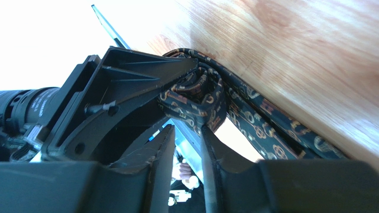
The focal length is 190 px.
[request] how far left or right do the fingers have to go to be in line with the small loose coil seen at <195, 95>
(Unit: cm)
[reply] right by 0.8
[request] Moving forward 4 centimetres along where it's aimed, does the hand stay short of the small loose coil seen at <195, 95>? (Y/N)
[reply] N
